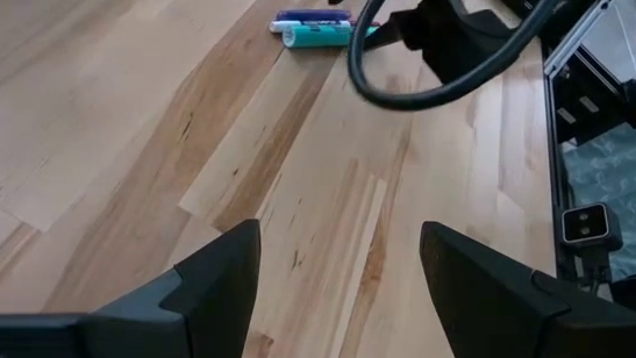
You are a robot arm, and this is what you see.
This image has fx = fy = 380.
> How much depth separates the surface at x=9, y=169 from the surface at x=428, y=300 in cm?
11.0 cm
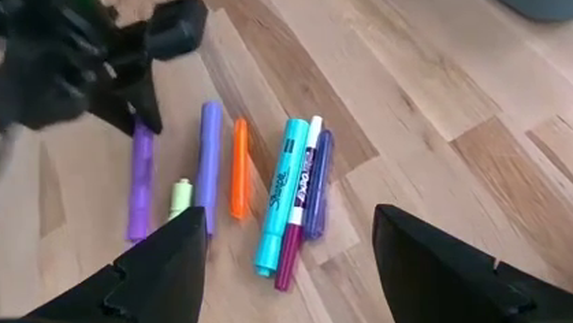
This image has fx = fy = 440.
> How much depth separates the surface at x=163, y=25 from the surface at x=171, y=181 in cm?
11.0 cm
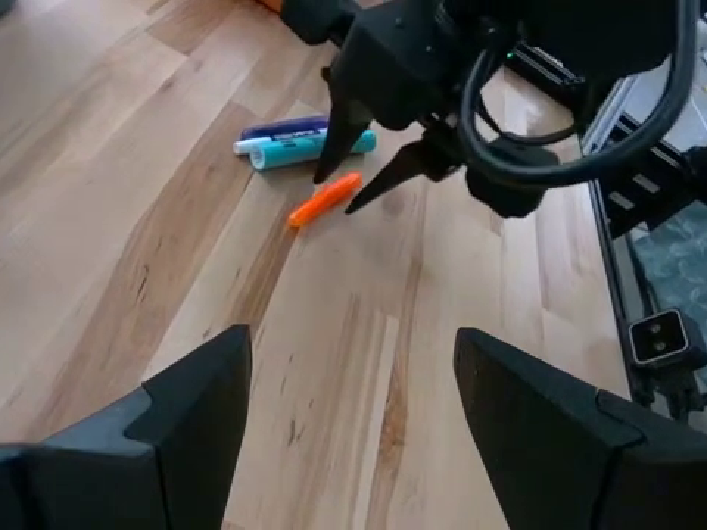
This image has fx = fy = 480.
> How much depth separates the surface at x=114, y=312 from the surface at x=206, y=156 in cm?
8.9 cm
